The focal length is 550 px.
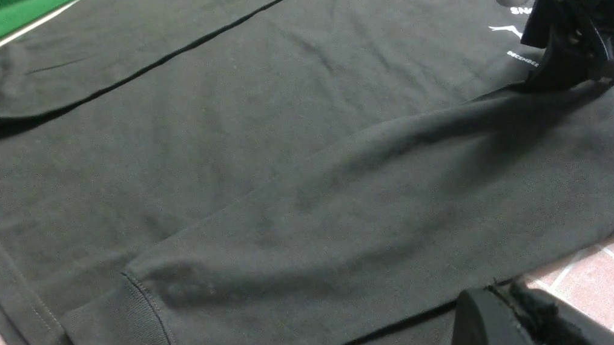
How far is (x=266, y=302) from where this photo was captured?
0.351 meters

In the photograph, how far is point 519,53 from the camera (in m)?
0.475

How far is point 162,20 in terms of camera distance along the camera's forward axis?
53.8 centimetres

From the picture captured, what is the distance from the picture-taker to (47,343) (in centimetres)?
34.1

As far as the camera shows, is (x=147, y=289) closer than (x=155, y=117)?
Yes

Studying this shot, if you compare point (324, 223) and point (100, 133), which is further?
point (100, 133)

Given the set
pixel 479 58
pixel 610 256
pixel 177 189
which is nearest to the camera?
pixel 610 256

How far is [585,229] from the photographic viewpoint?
36.7 centimetres

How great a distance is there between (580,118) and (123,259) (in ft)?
1.158

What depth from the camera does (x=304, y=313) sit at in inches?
13.57

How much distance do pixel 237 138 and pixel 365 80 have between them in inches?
4.79

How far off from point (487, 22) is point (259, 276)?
1.034ft

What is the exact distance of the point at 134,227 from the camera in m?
0.391

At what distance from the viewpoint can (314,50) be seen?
1.636ft

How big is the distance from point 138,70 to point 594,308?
1.324ft

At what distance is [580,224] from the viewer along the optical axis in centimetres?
36.9

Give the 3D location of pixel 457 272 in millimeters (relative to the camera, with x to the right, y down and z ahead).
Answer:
(97, 65, 354)

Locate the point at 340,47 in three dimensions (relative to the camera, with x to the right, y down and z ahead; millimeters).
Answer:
(30, -113, 499)

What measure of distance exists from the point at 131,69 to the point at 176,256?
20.6 centimetres

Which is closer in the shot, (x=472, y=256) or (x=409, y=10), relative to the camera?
(x=472, y=256)

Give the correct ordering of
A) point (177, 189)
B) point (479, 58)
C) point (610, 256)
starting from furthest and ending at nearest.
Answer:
point (479, 58), point (177, 189), point (610, 256)

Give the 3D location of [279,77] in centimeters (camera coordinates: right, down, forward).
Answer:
(-2.4, -8.3, 48.1)

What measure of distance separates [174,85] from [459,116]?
243mm
